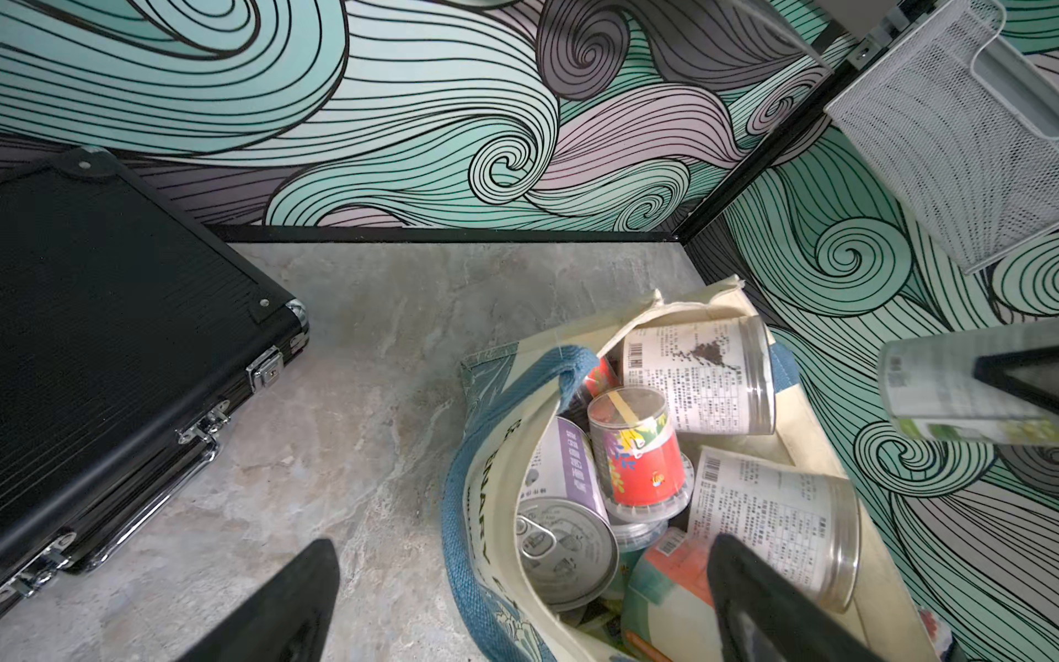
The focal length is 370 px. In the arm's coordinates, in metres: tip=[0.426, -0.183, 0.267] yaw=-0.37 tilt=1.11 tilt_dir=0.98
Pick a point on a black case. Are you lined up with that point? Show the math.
Black case: pixel (114, 299)
Where the gripper would land if lowered vertically: (388, 588)
Error right in the picture ~ -0.219 m
Error up in the picture ~ 0.150 m
Picture right, in the arm's axes = (cos(yaw), sin(yaw)) = (cos(-0.37), sin(-0.37)) = (0.932, -0.362)
Picture up, in the arm's axes = (-sin(yaw), cos(yaw)) = (0.362, 0.932)
Move = error right * picture right + error up * picture up = -0.219 * (0.932, -0.362) + 0.150 * (0.362, 0.932) = (-0.150, 0.219) m
Goal = tip + move = (0.426, -0.183) + (-0.150, 0.219) = (0.276, 0.036) m
Distance to move = sqrt((-0.150)**2 + 0.219**2) = 0.265 m
Lined up (within 0.02 m)? 0.265 >= 0.02, so no
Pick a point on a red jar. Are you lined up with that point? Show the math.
Red jar: pixel (641, 459)
Where the gripper would land if lowered vertically: (388, 588)
Error right in the picture ~ 0.125 m
Error up in the picture ~ 0.062 m
Picture right, in the arm's axes = (cos(yaw), sin(yaw)) = (cos(-0.37), sin(-0.37)) = (0.932, -0.362)
Picture up, in the arm's axes = (-sin(yaw), cos(yaw)) = (0.362, 0.932)
Move = error right * picture right + error up * picture up = 0.125 * (0.932, -0.362) + 0.062 * (0.362, 0.932) = (0.139, 0.013) m
Goal = tip + move = (0.426, -0.183) + (0.139, 0.013) = (0.565, -0.170) m
Distance to move = sqrt(0.139**2 + 0.013**2) = 0.140 m
Lined up (within 0.02 m)? 0.140 >= 0.02, so no
